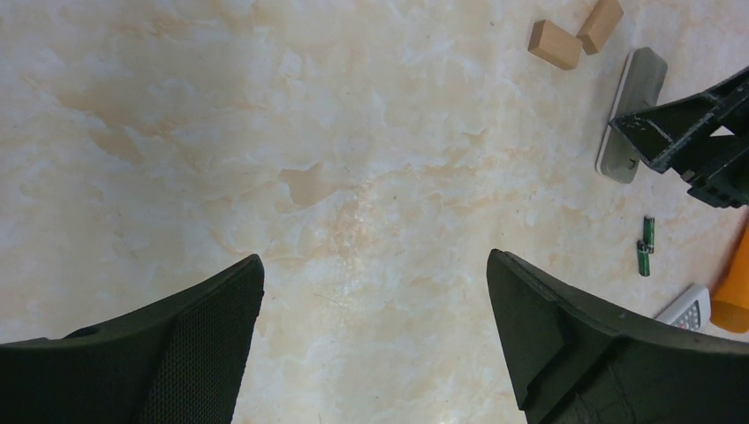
the brown block located at x=555, y=46 forward separation from the fingertips along the approach axis	240 millimetres
the brown block located at x=555, y=46 left/right of gripper	Right
